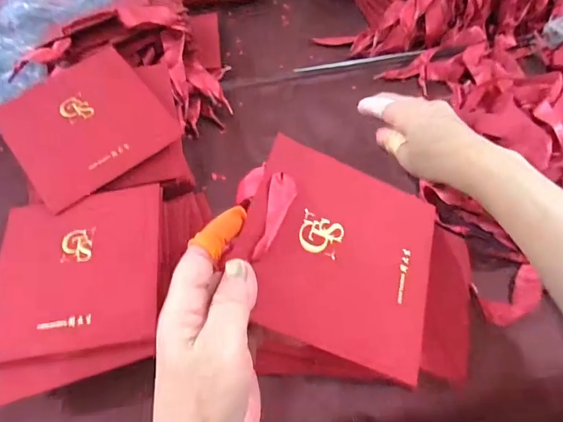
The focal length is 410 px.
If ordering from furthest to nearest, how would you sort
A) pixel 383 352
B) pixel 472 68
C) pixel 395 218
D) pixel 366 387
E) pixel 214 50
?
pixel 214 50 → pixel 472 68 → pixel 366 387 → pixel 395 218 → pixel 383 352

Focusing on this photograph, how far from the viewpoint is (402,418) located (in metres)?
0.328

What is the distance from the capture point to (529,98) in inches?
18.45

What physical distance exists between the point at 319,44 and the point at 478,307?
1.386 ft

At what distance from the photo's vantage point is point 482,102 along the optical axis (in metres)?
0.492

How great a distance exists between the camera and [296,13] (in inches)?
25.54

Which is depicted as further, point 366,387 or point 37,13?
point 37,13

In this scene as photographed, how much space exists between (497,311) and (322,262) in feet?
0.648

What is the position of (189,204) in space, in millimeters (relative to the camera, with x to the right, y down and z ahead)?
(-94, -7, 413)

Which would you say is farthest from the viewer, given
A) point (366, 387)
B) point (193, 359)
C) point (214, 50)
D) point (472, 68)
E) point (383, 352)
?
point (214, 50)

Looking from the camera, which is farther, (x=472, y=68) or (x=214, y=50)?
(x=214, y=50)

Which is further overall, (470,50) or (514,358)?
(470,50)

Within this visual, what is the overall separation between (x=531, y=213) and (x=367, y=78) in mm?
303

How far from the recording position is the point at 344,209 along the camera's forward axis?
29.2cm

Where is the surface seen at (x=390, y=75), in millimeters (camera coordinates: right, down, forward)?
(145, -180, 541)

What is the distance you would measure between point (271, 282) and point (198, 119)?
1.016ft

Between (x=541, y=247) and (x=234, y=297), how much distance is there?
24.0 cm

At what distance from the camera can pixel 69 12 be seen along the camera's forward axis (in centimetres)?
59.1

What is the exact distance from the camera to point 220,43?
1.928ft

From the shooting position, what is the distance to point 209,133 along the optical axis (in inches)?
19.61

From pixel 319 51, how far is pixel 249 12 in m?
0.147

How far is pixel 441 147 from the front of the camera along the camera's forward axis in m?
0.356

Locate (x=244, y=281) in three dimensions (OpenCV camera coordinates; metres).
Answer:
(-0.021, 0.041, 0.234)
